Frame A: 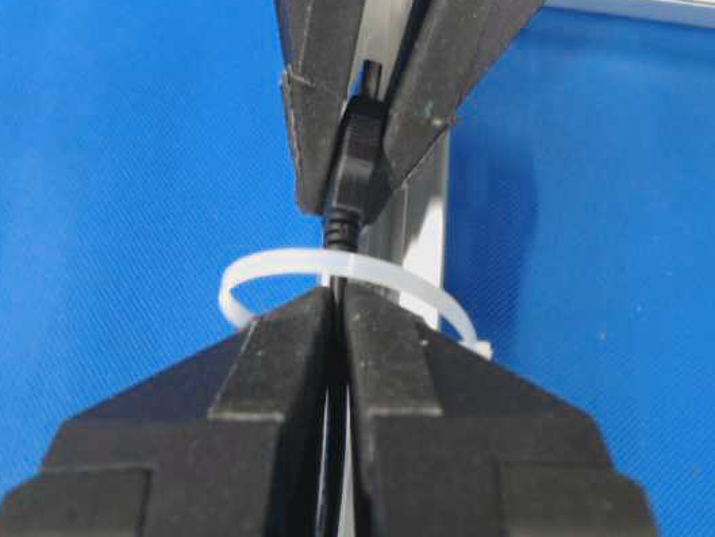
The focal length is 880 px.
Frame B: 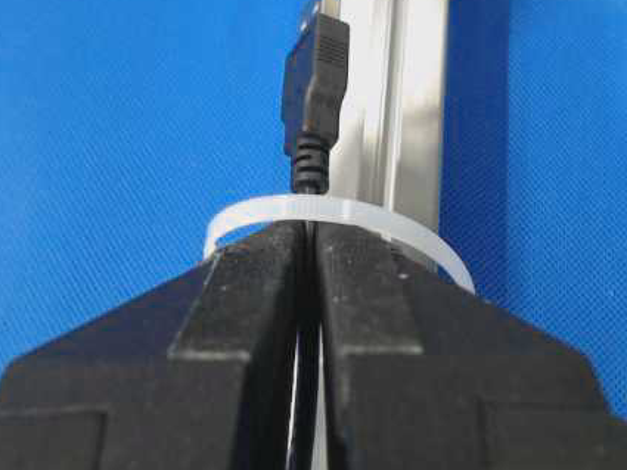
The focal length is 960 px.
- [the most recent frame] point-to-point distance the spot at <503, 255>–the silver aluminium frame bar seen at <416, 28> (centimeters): 6.1
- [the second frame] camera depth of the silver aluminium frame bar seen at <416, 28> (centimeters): 24.1
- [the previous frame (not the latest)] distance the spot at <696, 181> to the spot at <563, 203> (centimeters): 4.2
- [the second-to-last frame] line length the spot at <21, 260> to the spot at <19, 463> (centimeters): 5.4
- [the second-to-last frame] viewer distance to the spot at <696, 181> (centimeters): 25.9
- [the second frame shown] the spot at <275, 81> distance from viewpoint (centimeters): 26.0
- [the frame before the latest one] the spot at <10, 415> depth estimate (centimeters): 21.1
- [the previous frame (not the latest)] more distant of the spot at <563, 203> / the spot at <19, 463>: spot at <563, 203>
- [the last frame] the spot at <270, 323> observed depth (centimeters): 11.0
